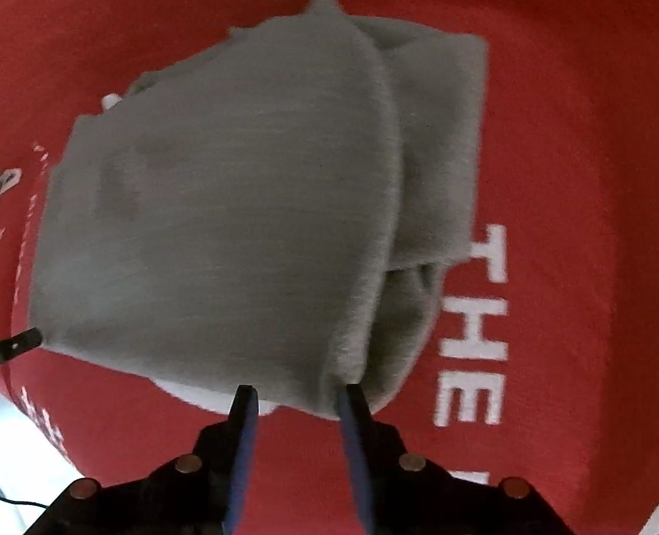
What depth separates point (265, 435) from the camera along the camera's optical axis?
190 mm

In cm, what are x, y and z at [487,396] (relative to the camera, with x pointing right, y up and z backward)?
(8.2, -6.3, -15.8)

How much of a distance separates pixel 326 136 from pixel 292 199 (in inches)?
1.43

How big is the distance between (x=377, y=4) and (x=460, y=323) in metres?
0.215

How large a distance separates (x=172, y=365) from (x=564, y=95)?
0.966ft

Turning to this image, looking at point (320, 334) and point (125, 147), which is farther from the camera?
point (125, 147)

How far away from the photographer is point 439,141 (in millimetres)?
154

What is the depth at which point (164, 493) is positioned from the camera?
0.194 ft

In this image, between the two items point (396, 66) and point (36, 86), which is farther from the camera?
point (36, 86)

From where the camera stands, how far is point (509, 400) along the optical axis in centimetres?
15.4

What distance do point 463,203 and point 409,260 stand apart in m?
0.038

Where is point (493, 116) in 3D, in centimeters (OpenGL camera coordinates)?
(9.8, 9.1, -18.1)

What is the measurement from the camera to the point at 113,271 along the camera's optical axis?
0.218 meters

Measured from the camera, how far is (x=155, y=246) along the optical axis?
0.666 ft

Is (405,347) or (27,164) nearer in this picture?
(405,347)

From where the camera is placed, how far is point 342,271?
0.156 meters

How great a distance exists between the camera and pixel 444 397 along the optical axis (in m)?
0.165

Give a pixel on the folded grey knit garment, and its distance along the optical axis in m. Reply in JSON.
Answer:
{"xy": [218, 214], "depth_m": 0.187}
